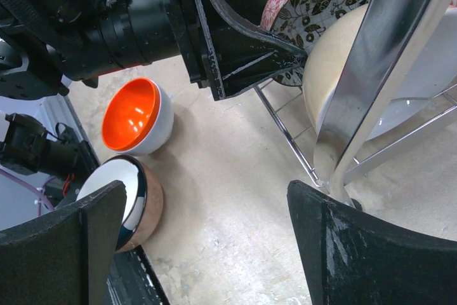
Q1. Does the end effector need a leftward or rightward shift to align with the white bowl located at 156,138?
A1. Left

Q2. Which way must you shift to be aligned with the orange bowl located at 130,117: left or right?
A2. Left

Q3. Tell me the along-axis distance from the gripper's tips to the white bowl located at 156,138.
A3. Around 174 millimetres

Q4. The orange bowl located at 130,117 — how far ahead of the fingertips along the approach axis?
A4. Around 230 millimetres

